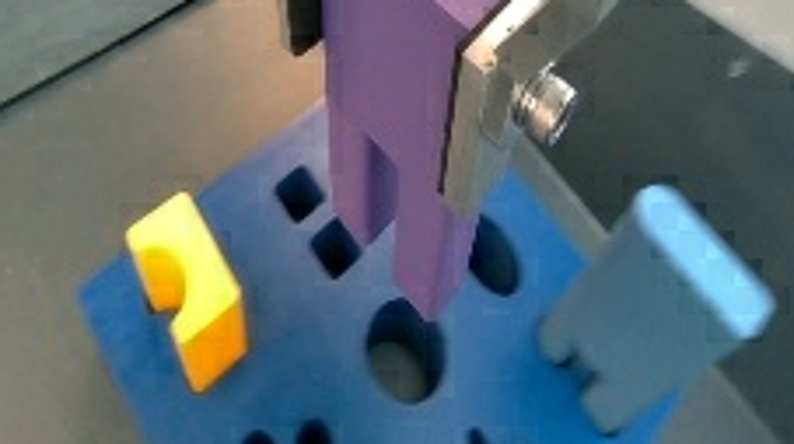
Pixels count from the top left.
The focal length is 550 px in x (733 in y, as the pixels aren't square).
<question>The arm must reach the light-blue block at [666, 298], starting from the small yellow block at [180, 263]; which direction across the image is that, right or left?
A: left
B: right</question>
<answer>B: right</answer>
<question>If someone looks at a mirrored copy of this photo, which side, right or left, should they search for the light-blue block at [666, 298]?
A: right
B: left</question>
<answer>B: left</answer>
